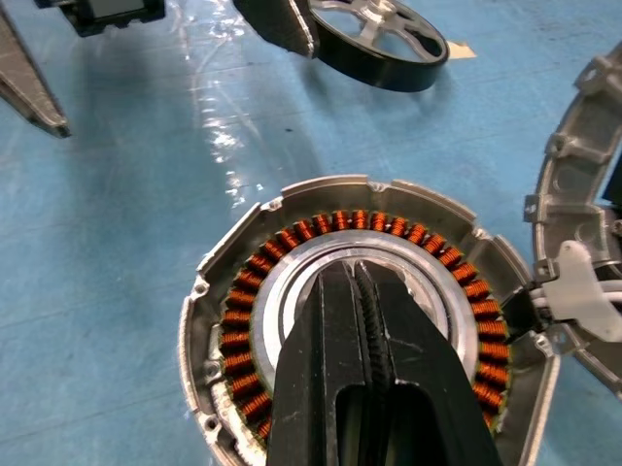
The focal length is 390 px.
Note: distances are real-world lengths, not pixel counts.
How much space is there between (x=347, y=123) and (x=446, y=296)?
11.2cm

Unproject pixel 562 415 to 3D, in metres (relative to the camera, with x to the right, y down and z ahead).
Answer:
(0.080, 0.056, 0.119)

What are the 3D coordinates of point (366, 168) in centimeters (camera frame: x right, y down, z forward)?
(2.7, -3.1, 17.4)

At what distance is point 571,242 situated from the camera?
3.67 inches

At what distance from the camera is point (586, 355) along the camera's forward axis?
0.292 feet

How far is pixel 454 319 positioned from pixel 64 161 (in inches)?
6.98

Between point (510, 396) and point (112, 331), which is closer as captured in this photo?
point (510, 396)

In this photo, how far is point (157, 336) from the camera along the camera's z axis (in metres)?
0.132

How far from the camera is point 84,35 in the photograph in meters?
0.146

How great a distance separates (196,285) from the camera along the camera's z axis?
0.106 metres

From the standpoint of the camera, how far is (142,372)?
0.126m

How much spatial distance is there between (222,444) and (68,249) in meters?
0.106

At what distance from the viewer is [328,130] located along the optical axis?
18.7cm

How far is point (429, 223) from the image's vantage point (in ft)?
0.410

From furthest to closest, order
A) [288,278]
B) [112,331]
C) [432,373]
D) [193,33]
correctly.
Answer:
[193,33] > [112,331] > [288,278] > [432,373]

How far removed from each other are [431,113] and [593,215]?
0.121 metres

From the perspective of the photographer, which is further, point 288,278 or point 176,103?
point 176,103

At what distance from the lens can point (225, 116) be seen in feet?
0.628

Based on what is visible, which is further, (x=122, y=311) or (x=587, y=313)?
(x=122, y=311)

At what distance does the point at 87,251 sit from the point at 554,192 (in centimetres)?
16.0

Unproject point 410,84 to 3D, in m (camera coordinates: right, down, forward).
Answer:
(0.051, -0.075, 0.188)

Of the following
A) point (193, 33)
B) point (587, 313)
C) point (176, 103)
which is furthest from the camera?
point (193, 33)

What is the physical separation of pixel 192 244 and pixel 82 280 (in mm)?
42
